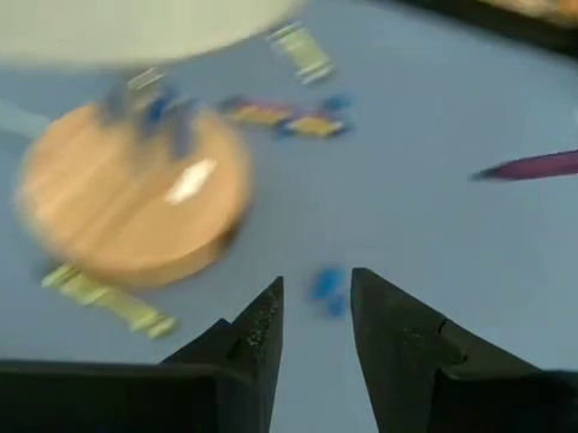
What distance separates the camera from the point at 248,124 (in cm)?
33.5

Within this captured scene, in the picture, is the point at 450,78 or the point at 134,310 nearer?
the point at 134,310

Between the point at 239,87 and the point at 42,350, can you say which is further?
the point at 239,87

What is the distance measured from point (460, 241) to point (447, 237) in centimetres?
1.2

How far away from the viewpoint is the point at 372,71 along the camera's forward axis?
0.412m

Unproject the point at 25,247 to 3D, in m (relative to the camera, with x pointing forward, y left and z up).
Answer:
(0.238, 0.167, -0.020)

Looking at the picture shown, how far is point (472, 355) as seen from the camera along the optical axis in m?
0.061

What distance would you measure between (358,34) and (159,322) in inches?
14.87

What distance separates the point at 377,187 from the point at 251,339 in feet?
0.914

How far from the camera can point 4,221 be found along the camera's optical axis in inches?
9.61

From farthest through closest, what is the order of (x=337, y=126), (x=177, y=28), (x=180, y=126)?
(x=337, y=126) > (x=180, y=126) > (x=177, y=28)

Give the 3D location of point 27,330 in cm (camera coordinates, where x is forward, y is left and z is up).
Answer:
(21.4, 15.0, -6.5)

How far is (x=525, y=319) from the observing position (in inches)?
11.47

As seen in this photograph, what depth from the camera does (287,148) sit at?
33.0cm

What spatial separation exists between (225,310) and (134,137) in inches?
5.20

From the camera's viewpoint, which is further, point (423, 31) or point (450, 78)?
point (423, 31)

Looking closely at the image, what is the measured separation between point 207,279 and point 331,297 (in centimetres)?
8.4

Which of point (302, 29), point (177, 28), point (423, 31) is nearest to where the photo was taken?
point (177, 28)

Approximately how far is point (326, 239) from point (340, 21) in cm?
29.3

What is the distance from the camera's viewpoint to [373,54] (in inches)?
16.93

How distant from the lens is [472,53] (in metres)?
0.471

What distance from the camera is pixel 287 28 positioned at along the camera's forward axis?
0.424m

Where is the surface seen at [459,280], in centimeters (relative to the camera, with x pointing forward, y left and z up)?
(29.7, -12.7, -4.8)
